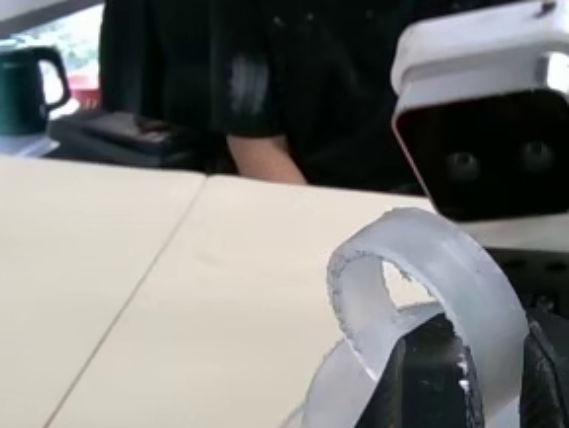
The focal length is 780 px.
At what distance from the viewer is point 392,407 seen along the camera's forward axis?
73mm

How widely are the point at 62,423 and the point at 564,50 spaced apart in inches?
13.49

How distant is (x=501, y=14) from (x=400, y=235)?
3.46 inches

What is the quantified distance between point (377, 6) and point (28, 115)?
716mm

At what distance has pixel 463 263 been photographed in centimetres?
9.8

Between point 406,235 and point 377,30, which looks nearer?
point 406,235

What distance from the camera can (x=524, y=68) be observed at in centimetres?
16.0

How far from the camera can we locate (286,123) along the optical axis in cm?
99.1

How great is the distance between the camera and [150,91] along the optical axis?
1.297 metres

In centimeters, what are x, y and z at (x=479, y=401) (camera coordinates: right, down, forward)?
(2.1, 2.1, 8.2)

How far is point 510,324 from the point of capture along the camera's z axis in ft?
0.311

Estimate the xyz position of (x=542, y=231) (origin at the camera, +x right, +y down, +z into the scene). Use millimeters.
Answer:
(65, 4, 190)

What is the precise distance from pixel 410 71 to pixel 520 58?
25 mm

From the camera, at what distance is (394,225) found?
0.345ft

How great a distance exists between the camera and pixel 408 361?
79 millimetres

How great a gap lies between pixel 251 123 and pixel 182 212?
35.7 cm

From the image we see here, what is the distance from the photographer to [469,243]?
0.336 ft

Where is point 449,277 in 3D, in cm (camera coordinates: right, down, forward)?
(2.1, 0.8, 9.7)

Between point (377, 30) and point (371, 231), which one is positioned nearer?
point (371, 231)

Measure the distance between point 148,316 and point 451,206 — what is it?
13.78 inches
